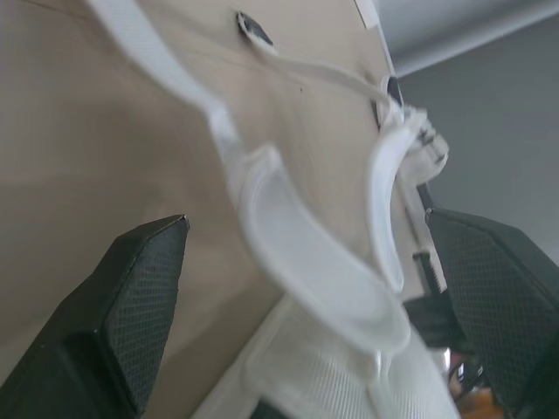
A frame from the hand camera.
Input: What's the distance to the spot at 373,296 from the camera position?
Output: 117 mm.
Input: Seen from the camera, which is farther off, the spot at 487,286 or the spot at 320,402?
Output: Looks like the spot at 320,402.
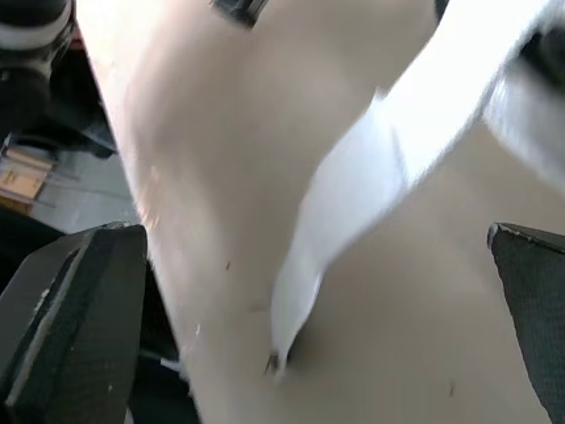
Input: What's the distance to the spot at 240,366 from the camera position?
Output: 173 mm.
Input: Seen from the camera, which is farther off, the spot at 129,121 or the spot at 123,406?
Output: Looks like the spot at 129,121.
